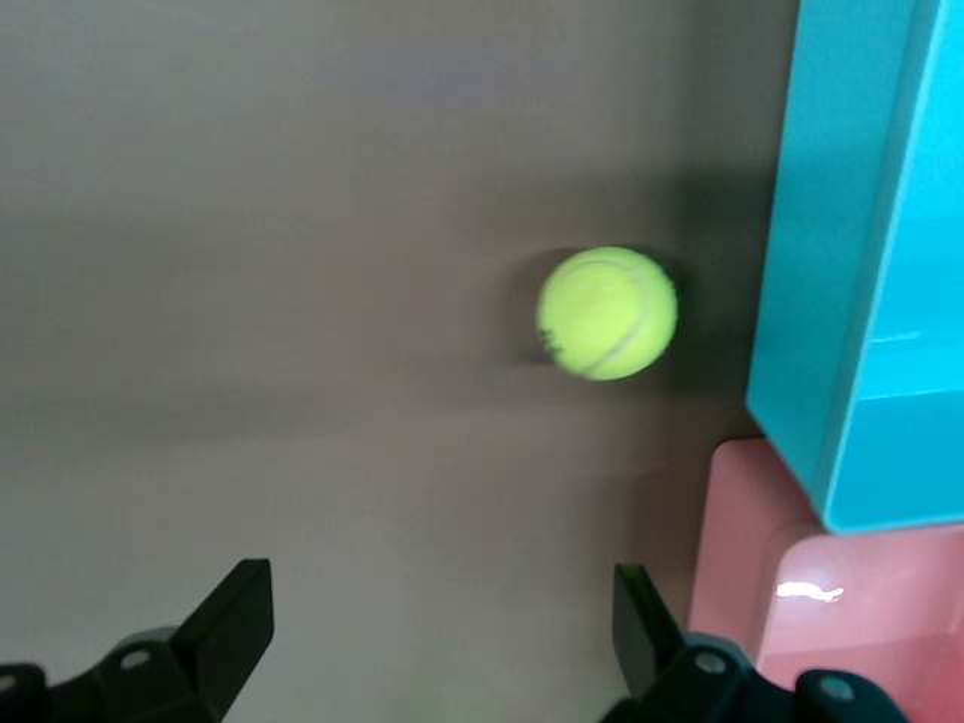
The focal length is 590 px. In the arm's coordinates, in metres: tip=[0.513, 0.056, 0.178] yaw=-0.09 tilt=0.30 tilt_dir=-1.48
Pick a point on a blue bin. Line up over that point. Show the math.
Blue bin: pixel (854, 395)
Spot straight below the gripper: (444, 341)
Offset right in the image ≈ 0.174 m
Offset up in the image ≈ 0.008 m, ignoring height (the point only appears below the landing spot because of the viewpoint)
Image right, in the arm's axes = (cos(yaw), sin(yaw)) = (cos(-0.09), sin(-0.09)) = (0.996, -0.090)
Image up, in the arm's axes = (-sin(yaw), cos(yaw)) = (0.090, 0.996)
Move = offset right × image right + offset up × image up = 0.174 × (0.996, -0.090) + 0.008 × (0.090, 0.996) = (0.174, -0.008) m
Goal = tip + move = (0.513, 0.056) + (0.174, -0.008) = (0.687, 0.048) m
Distance to move = √(0.174² + (-0.008)²) = 0.174 m
Lined up before moving (within 0.02 m)? 0.174 ≥ 0.02, so no
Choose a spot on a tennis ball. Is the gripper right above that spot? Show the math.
Tennis ball: pixel (607, 302)
Spot straight below the gripper: (444, 341)
Offset right in the image ≈ 0.079 m
Offset up in the image ≈ 0.035 m
Image right, in the arm's axes = (cos(yaw), sin(yaw)) = (cos(-0.09), sin(-0.09)) = (0.996, -0.090)
Image up, in the arm's axes = (-sin(yaw), cos(yaw)) = (0.090, 0.996)
Move = offset right × image right + offset up × image up = 0.079 × (0.996, -0.090) + 0.035 × (0.090, 0.996) = (0.082, 0.028) m
Goal = tip + move = (0.513, 0.056) + (0.082, 0.028) = (0.595, 0.084) m
Distance to move = √(0.082² + 0.028²) = 0.087 m
Lined up (within 0.02 m)? 0.087 ≥ 0.02, so no
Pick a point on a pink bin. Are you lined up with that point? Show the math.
Pink bin: pixel (808, 598)
Spot straight below the gripper: (444, 341)
Offset right in the image ≈ 0.267 m
Offset up in the image ≈ -0.223 m
Image right, in the arm's axes = (cos(yaw), sin(yaw)) = (cos(-0.09), sin(-0.09)) = (0.996, -0.090)
Image up, in the arm's axes = (-sin(yaw), cos(yaw)) = (0.090, 0.996)
Move = offset right × image right + offset up × image up = 0.267 × (0.996, -0.090) + (-0.223) × (0.090, 0.996) = (0.246, -0.246) m
Goal = tip + move = (0.513, 0.056) + (0.246, -0.246) = (0.759, -0.190) m
Distance to move = √(0.246² + (-0.246)²) = 0.348 m
Lined up (within 0.02 m)? 0.348 ≥ 0.02, so no
